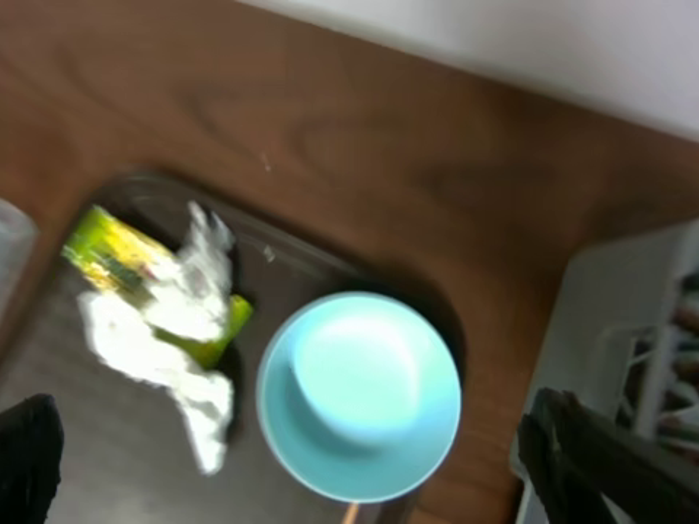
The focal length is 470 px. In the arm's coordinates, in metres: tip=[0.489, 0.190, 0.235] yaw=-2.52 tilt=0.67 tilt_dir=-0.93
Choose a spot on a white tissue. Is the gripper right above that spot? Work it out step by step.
White tissue: at (147, 358)
Where the gripper would land: (290, 394)
Gap right in the picture ≈ -0.093 m
Gap up in the picture ≈ 0.021 m
Picture right, in the arm's axes = (cos(yaw), sin(yaw)) = (cos(-2.52), sin(-2.52)) = (-0.813, -0.582)
Picture up, in the arm's axes = (-sin(yaw), cos(yaw)) = (0.582, -0.813)
Move = gap right * picture right + gap up * picture up = -0.093 * (-0.813, -0.582) + 0.021 * (0.582, -0.813) = (0.088, 0.037) m
Goal = tip + move = (0.489, 0.190) + (0.088, 0.037) = (0.577, 0.227) m
Length of the move = sqrt(0.088^2 + 0.037^2) = 0.095 m
Lined up (within 0.02 m)? 0.095 >= 0.02, so no
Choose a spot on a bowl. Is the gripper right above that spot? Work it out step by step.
Bowl: at (357, 384)
Where the gripper would land: (290, 394)
Gap right in the picture ≈ 0.045 m
Gap up in the picture ≈ 0.006 m
Picture right, in the arm's axes = (cos(yaw), sin(yaw)) = (cos(-2.52), sin(-2.52)) = (-0.813, -0.582)
Picture up, in the arm's axes = (-sin(yaw), cos(yaw)) = (0.582, -0.813)
Move = gap right * picture right + gap up * picture up = 0.045 * (-0.813, -0.582) + 0.006 * (0.582, -0.813) = (-0.033, -0.031) m
Goal = tip + move = (0.489, 0.190) + (-0.033, -0.031) = (0.456, 0.159) m
Length of the move = sqrt((-0.033)^2 + (-0.031)^2) = 0.045 m
Lined up (within 0.02 m)? 0.045 >= 0.02, so no
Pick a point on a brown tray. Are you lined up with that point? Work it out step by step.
Brown tray: at (131, 479)
Where the gripper would land: (290, 394)
Gap right in the picture ≈ -0.107 m
Gap up in the picture ≈ -0.058 m
Picture right, in the arm's axes = (cos(yaw), sin(yaw)) = (cos(-2.52), sin(-2.52)) = (-0.813, -0.582)
Picture up, in the arm's axes = (-sin(yaw), cos(yaw)) = (0.582, -0.813)
Move = gap right * picture right + gap up * picture up = -0.107 * (-0.813, -0.582) + (-0.058) * (0.582, -0.813) = (0.053, 0.109) m
Goal = tip + move = (0.489, 0.190) + (0.053, 0.109) = (0.542, 0.299) m
Length of the move = sqrt(0.053^2 + 0.109^2) = 0.121 m
Lined up (within 0.02 m)? 0.121 >= 0.02, so no
